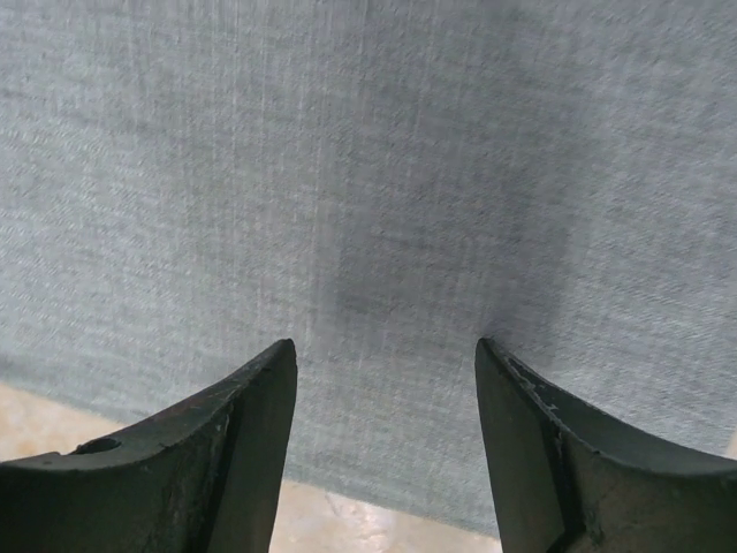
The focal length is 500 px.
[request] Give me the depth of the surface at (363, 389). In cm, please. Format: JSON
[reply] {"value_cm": 17.2}
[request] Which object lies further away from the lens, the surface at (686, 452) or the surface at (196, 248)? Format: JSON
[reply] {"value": "surface at (196, 248)"}
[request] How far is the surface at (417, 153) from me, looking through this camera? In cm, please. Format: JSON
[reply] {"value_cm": 13.2}
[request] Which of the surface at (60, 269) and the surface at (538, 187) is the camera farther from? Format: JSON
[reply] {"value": "surface at (60, 269)"}
